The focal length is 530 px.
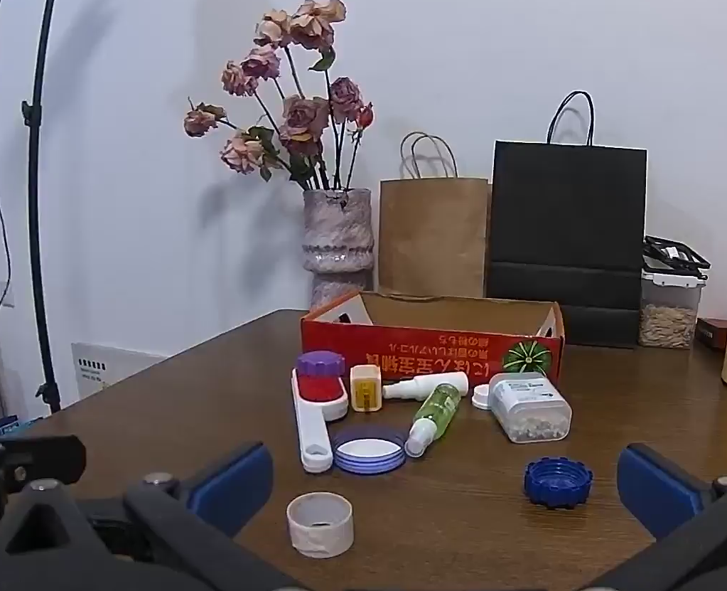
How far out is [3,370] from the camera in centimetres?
158.8

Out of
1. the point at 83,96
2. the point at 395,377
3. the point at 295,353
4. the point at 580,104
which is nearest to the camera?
the point at 395,377

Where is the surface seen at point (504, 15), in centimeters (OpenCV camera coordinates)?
(24.1, -52.2, 85.4)

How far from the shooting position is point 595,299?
777 millimetres

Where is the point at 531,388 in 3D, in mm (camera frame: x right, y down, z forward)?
(162, 91, 492)

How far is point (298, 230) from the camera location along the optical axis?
1072 mm

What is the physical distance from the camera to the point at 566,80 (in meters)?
0.837

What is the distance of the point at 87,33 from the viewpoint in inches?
47.89

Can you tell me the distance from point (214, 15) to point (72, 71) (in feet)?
1.729

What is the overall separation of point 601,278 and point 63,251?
1380mm

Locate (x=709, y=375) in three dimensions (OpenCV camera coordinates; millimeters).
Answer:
(481, 110, 620)

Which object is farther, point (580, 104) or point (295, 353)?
point (580, 104)

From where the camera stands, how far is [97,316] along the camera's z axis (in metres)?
1.335

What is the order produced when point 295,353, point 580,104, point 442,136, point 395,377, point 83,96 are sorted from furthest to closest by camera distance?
point 83,96 > point 442,136 > point 580,104 > point 295,353 > point 395,377

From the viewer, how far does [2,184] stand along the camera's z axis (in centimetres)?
144.1

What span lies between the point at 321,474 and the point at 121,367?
108.7 cm

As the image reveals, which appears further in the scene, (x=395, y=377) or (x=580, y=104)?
(x=580, y=104)

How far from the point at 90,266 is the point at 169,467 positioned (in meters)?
1.082

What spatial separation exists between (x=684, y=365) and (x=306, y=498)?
0.600 meters

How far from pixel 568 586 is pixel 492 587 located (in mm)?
48

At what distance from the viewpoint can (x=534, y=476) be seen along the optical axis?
1.225ft

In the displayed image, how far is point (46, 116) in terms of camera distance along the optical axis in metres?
1.315

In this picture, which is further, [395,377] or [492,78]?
[492,78]
